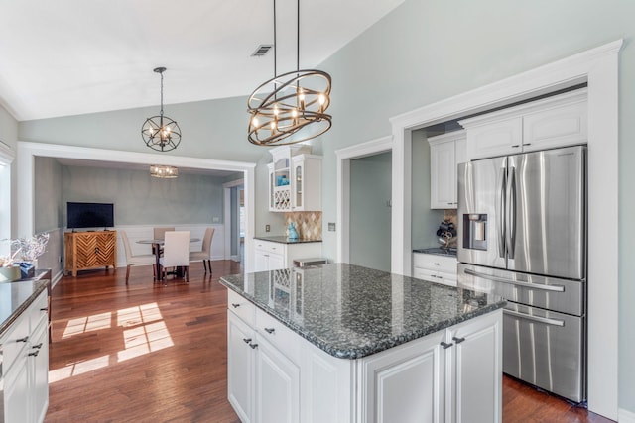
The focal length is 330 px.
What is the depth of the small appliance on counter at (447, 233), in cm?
364.6
